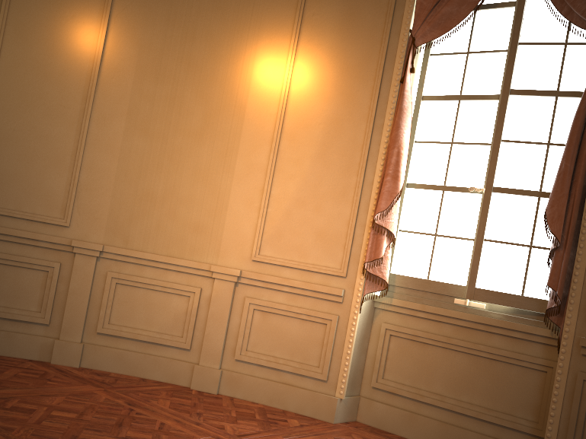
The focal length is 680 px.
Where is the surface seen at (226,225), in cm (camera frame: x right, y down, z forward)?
(-47, 4, 484)

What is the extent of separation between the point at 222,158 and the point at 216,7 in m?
1.10

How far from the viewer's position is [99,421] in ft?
11.5

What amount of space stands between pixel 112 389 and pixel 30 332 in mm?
914

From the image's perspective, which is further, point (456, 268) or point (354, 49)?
point (354, 49)

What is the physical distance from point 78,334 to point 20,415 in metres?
1.41

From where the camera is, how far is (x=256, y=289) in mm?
4756

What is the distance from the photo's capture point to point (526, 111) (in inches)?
166

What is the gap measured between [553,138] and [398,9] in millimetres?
1382

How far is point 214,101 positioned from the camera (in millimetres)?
4926

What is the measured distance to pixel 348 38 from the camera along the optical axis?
15.7 ft

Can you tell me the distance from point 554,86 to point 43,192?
347 centimetres

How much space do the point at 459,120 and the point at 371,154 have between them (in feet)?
2.05

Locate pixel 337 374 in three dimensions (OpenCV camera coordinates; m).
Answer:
(0.30, 1.04, 4.49)

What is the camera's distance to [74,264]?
4.77 meters

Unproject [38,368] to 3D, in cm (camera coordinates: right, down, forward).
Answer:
(-170, 100, 448)

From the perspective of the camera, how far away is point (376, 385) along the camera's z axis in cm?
458

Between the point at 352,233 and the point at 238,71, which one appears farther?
the point at 238,71

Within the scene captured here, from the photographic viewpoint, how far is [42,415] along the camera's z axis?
3.43m

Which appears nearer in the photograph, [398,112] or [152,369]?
[398,112]

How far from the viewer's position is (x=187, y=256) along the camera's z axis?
191 inches
